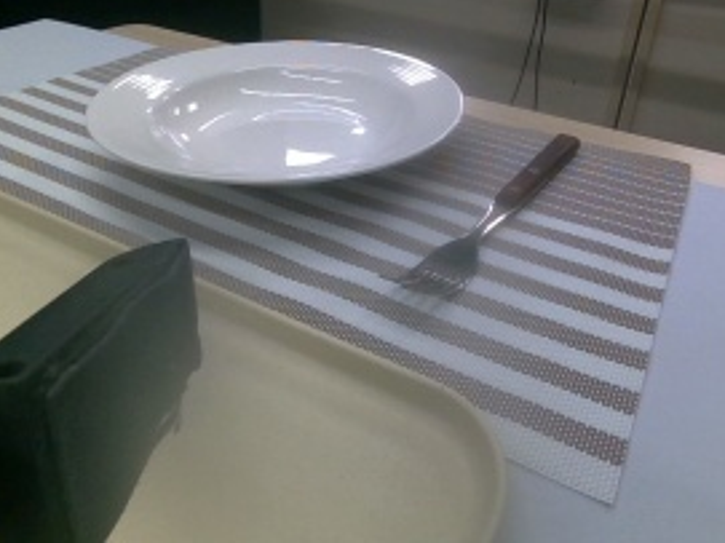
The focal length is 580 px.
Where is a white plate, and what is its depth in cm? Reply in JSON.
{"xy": [276, 111], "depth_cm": 39.1}
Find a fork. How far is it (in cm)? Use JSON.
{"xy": [442, 274], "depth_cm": 26.1}
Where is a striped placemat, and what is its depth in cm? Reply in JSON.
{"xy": [536, 343], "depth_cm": 22.7}
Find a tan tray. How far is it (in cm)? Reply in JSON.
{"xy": [327, 448], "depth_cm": 18.0}
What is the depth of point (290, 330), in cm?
21.2
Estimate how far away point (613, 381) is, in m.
0.213
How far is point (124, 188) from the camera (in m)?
0.312
